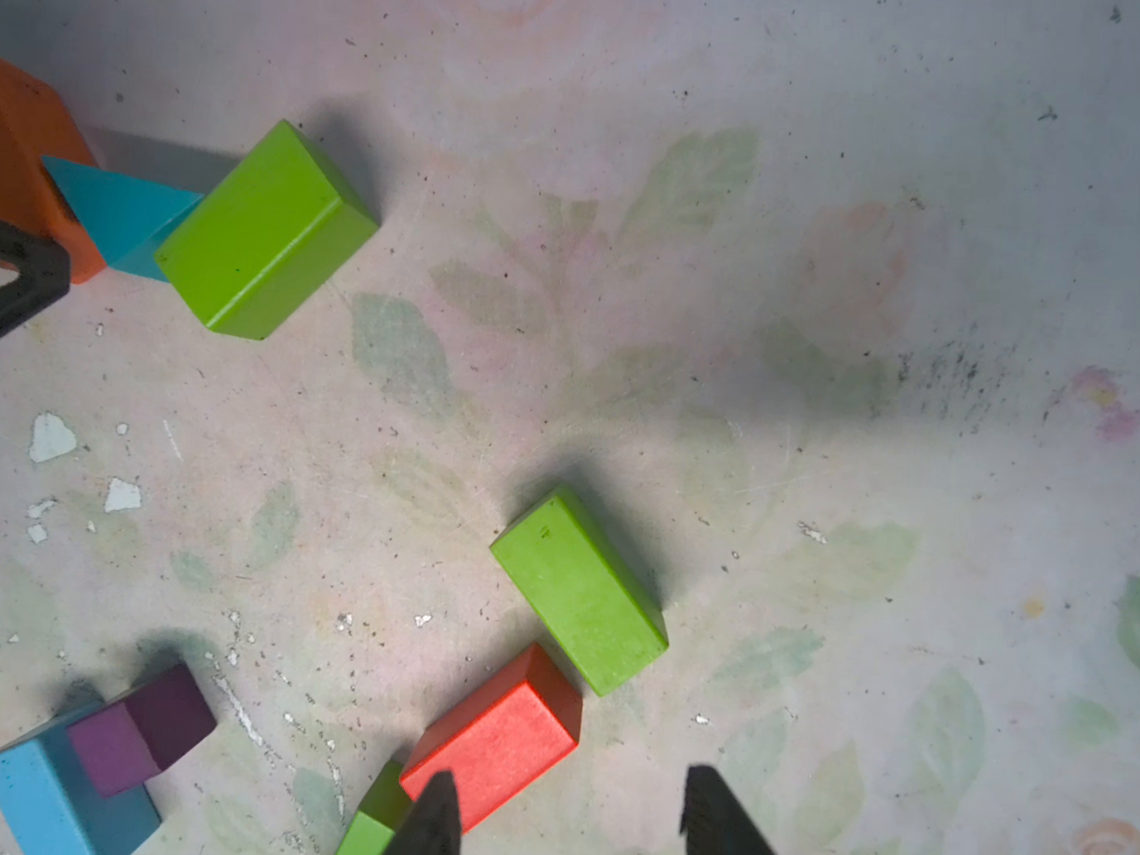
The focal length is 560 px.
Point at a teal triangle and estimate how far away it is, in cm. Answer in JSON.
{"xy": [131, 212], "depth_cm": 18.0}
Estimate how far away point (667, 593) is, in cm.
21.2
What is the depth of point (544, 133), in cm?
19.6
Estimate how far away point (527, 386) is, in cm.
20.7
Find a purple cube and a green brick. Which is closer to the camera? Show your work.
Purple cube: pixel (136, 736), depth ≈ 20.3 cm
Green brick: pixel (555, 553), depth ≈ 18.2 cm
Depths: 18.2 < 20.3
Closer: green brick
